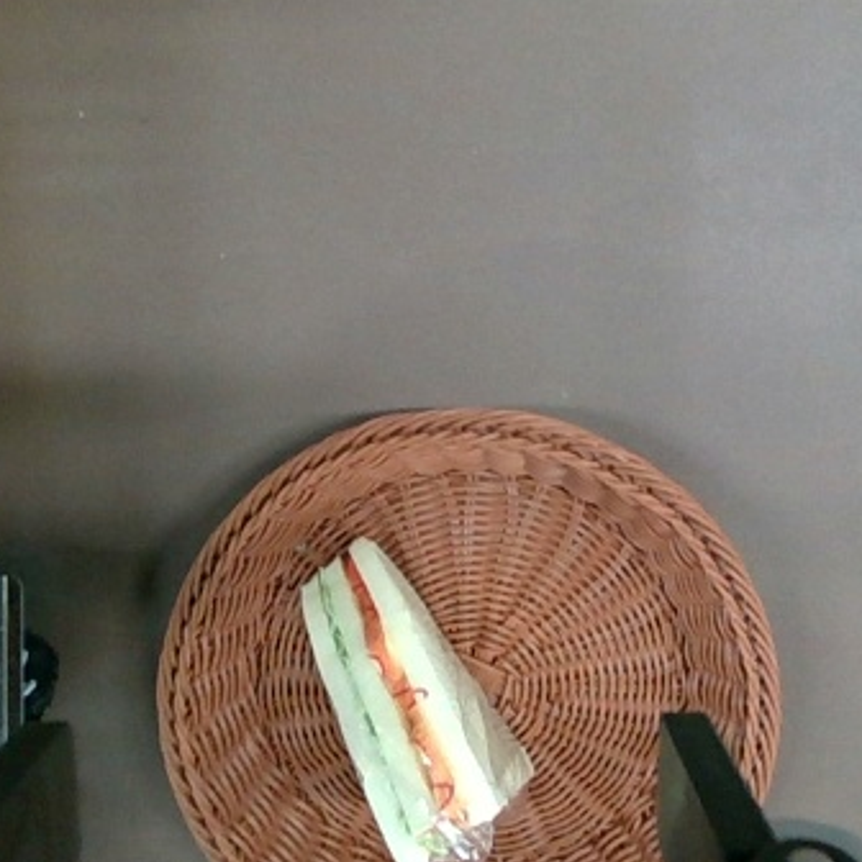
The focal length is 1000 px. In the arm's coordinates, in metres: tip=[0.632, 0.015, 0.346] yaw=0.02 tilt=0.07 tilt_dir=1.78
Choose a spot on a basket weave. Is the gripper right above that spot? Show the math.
Basket weave: at (581, 581)
Going straight down, the gripper lands at: (484, 451)
Offset right in the image ≈ 0.047 m
Offset up in the image ≈ -0.070 m
Image right, in the arm's axes = (cos(yaw), sin(yaw)) = (cos(0.02), sin(0.02)) = (1.000, 0.020)
Image up, in the arm's axes = (-sin(yaw), cos(yaw)) = (-0.020, 1.000)
Move = offset right × image right + offset up × image up = 0.047 × (1.000, 0.020) + (-0.070) × (-0.020, 1.000) = (0.048, -0.069) m
New position = tip + move = (0.632, 0.015) + (0.048, -0.069) = (0.680, -0.054) m
Distance to move = √(0.048² + (-0.069)²) = 0.084 m
Lined up (within 0.02 m)? 0.084 ≥ 0.02, so no
